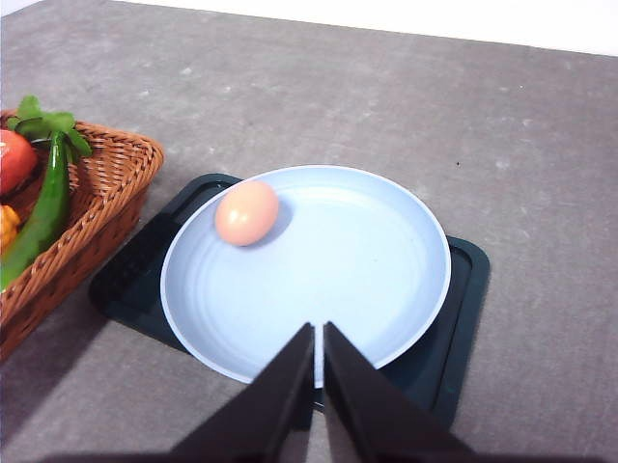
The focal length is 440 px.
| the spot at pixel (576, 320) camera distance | 29.5 centimeters |
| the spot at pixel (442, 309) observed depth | 30.1 centimeters |
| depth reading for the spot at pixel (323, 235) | 34.6 centimeters |
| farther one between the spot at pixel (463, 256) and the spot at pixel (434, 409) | the spot at pixel (463, 256) |
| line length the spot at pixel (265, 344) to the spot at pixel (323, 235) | 10.2 centimeters |
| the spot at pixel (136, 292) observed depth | 32.0 centimeters |
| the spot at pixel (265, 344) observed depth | 28.4 centimeters |
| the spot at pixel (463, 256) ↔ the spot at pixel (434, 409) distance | 12.3 centimeters |
